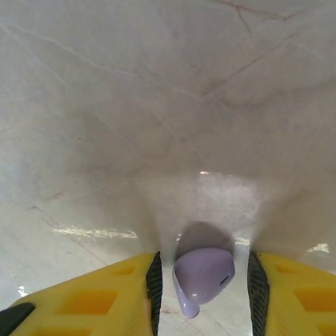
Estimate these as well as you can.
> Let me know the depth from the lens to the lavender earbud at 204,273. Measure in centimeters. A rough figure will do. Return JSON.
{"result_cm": 9}
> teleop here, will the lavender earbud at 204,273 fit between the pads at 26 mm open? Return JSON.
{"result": true}
